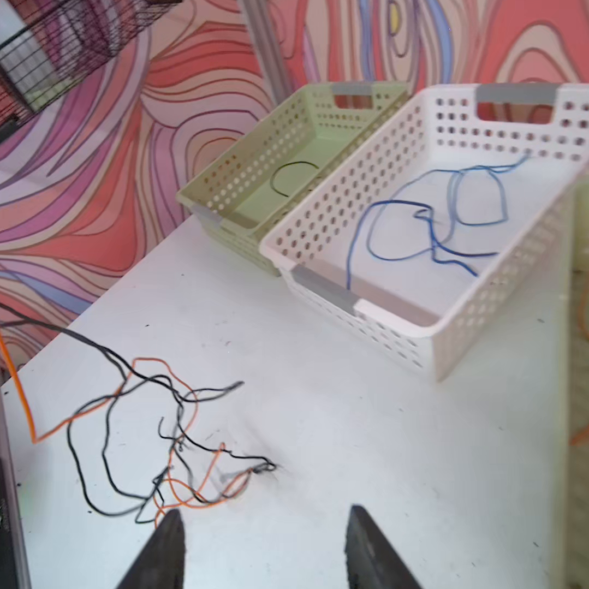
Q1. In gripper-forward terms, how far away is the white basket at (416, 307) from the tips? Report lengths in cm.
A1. 26.5 centimetres.

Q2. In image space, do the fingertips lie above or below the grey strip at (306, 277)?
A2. Below.

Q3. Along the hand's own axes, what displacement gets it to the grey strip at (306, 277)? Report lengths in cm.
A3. 4.7 centimetres right; 3.2 centimetres down; 25.2 centimetres forward.

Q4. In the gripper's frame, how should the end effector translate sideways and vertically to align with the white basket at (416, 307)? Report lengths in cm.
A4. 16.0 centimetres right; 6.7 centimetres down.

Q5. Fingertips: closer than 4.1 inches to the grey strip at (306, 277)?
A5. No.

